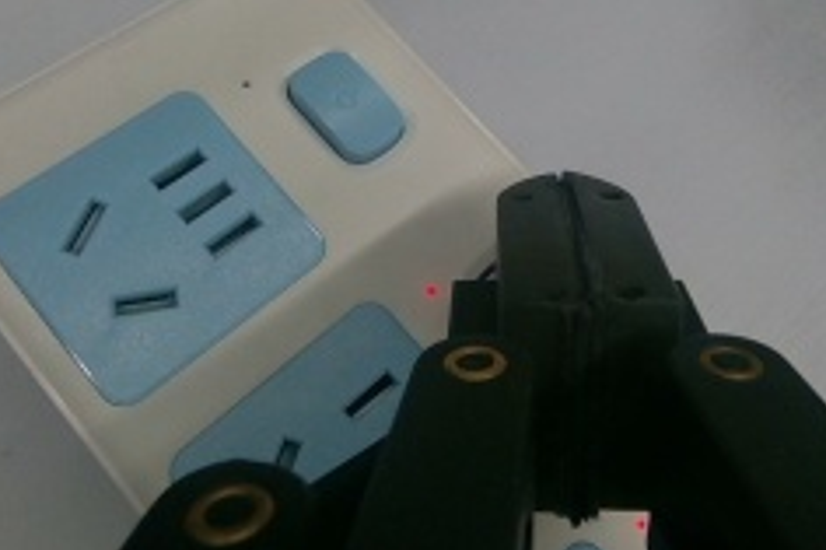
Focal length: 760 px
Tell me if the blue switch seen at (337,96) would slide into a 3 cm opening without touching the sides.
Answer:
yes
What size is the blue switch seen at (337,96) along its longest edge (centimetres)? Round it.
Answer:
My estimate is 2 cm.
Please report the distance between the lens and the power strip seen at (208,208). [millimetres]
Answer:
Close to 106 mm.
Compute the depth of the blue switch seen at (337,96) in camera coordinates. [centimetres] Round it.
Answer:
12 cm from the camera.
